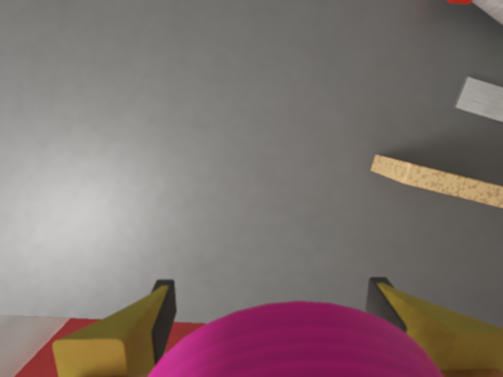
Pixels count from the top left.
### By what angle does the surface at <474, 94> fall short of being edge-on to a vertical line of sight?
About 90 degrees.

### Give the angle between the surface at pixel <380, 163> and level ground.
About 90 degrees.

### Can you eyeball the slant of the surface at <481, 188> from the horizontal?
About 0 degrees.

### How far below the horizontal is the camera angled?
About 79 degrees.

